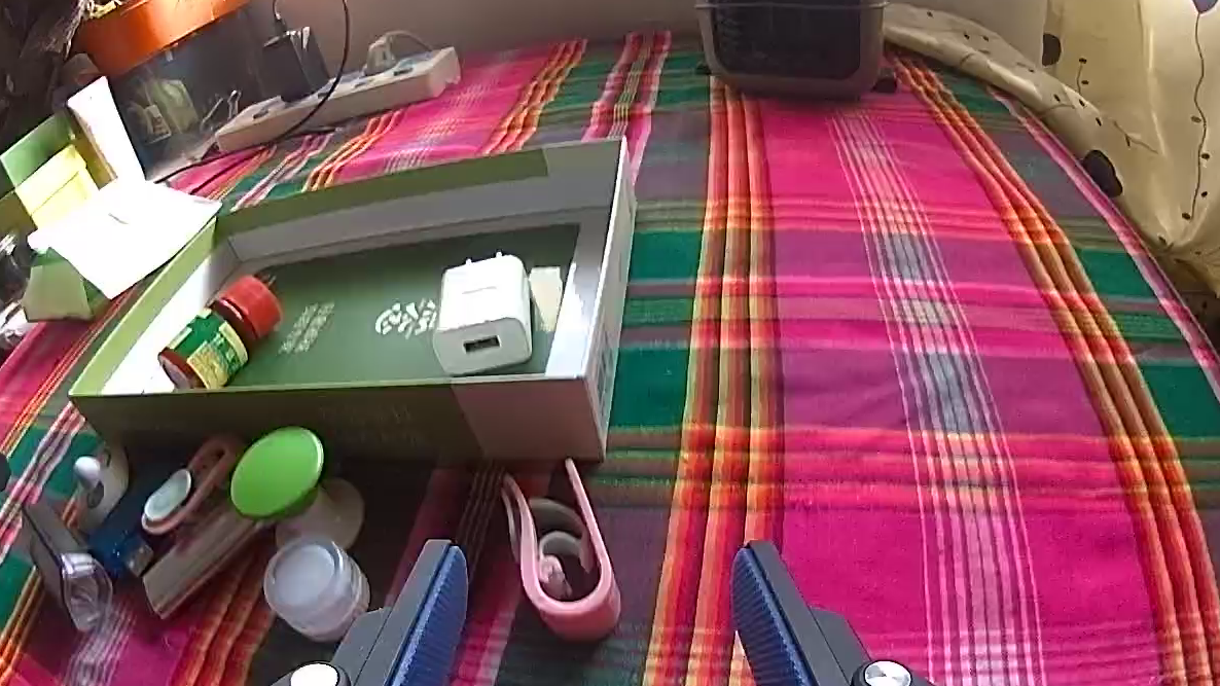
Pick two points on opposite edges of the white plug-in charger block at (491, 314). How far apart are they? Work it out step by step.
True size ~ 3.3 cm
Edge pixels: (438, 318), (532, 312)
Size in the image = sqrt((532 - 438)**2 + (318 - 312)**2) = 94 px
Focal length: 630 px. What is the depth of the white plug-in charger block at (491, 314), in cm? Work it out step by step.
Depth = focal length * true size / size in the image = 630 * 3.3 / 94 = 22.1 cm
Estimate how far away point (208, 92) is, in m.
0.62
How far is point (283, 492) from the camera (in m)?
0.16
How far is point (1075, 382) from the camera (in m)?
0.17
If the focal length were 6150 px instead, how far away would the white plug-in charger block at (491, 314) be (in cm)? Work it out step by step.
Depth = focal length * true size / size in the image = 6150 * 3.3 / 94 = 215.9 cm
